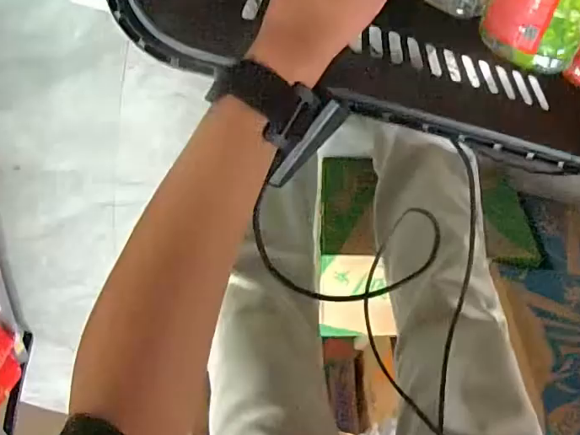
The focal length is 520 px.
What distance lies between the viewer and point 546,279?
0.764 meters

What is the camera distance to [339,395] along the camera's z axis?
105.3 centimetres

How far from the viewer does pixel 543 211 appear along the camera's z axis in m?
0.894

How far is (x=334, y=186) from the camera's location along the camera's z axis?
0.842 metres

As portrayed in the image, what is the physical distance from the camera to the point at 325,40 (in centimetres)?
27.8

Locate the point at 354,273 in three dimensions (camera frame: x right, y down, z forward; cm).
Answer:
(9.9, 8.7, 80.3)

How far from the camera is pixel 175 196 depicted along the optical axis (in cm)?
26.8

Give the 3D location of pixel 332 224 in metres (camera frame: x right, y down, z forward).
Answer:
(0.068, 0.010, 0.816)

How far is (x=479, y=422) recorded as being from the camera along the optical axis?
1.440 ft

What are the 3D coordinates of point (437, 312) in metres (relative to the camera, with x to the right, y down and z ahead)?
(0.159, 0.105, 0.545)

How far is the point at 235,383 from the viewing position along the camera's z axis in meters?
0.460

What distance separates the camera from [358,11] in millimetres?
282
